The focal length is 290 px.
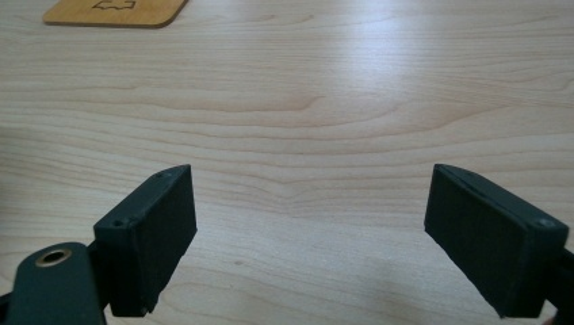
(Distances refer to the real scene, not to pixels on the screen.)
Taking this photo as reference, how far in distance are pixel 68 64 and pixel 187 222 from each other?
0.234 m

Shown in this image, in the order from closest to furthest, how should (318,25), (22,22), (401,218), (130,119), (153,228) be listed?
1. (153,228)
2. (401,218)
3. (130,119)
4. (318,25)
5. (22,22)

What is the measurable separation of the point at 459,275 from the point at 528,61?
15.8 cm

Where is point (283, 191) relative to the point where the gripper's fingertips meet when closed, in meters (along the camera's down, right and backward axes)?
(0.007, -0.010, -0.041)

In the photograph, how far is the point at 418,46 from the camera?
0.688 ft

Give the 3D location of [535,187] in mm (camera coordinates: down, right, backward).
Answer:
(12, 122, -143)

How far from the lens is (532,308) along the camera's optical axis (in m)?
0.066

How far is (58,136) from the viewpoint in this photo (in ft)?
0.636

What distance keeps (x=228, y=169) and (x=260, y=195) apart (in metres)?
0.026

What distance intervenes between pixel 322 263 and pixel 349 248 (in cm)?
1.4

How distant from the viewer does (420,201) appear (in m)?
0.144

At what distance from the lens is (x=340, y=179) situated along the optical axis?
0.155 metres

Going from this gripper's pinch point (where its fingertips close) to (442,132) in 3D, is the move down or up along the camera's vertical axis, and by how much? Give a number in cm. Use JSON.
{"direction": "up", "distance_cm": 2.6}

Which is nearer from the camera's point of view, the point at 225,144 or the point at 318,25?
the point at 225,144

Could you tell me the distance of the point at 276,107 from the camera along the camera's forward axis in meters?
0.188

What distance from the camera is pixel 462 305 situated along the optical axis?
0.384ft

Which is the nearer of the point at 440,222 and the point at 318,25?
the point at 440,222

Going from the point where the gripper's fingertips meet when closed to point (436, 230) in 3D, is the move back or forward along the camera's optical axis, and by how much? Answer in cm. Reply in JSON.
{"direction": "back", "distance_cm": 2.0}

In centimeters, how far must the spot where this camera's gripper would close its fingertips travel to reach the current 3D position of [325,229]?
3.7

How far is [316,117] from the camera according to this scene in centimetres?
18.1

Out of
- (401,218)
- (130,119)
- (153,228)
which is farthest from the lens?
(130,119)

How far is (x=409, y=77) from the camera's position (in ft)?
0.633

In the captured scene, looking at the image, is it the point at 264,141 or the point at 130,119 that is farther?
the point at 130,119

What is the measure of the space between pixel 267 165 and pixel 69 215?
111 millimetres

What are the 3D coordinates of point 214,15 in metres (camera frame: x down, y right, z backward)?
(-0.132, -0.063, -0.260)

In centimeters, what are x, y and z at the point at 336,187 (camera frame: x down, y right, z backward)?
(1.3, 2.6, -15.2)

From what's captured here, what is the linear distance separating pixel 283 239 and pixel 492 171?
0.367 feet
